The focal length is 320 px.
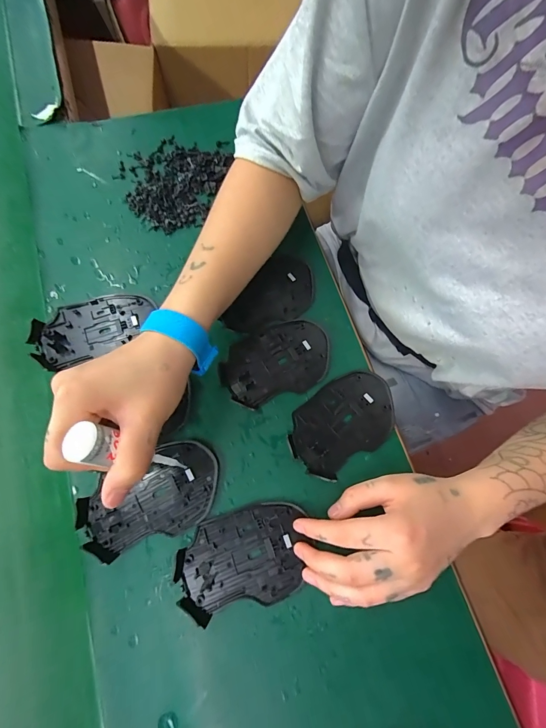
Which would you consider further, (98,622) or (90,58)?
(90,58)

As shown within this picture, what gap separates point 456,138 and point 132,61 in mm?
822

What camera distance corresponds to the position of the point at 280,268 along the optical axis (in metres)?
0.357

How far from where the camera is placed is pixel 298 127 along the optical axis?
249 mm

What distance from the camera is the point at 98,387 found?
0.656 ft

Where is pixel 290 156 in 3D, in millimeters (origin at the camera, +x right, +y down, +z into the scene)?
(15, -175, 273)

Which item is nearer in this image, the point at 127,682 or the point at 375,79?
the point at 375,79

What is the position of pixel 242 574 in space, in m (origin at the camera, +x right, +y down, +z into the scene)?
(-0.025, 0.175, 0.269)

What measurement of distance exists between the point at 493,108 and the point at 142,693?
0.440 meters

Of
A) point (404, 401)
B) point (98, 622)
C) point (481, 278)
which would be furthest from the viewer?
point (404, 401)

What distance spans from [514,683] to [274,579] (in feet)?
1.905

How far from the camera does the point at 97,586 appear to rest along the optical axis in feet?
0.864

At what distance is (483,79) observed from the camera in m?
0.166

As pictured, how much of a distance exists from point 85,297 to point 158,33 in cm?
76.2

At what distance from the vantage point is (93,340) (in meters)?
0.319

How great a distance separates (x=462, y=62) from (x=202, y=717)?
45.1cm

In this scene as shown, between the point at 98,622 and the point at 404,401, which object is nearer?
the point at 98,622

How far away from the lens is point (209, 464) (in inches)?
11.60

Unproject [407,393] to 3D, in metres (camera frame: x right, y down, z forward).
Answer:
(0.187, 0.041, 0.450)

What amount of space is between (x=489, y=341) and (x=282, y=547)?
234 mm

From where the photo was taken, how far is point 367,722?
247 mm

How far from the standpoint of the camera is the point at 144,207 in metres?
0.371

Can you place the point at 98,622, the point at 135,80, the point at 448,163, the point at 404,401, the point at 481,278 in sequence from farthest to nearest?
the point at 135,80, the point at 404,401, the point at 98,622, the point at 481,278, the point at 448,163
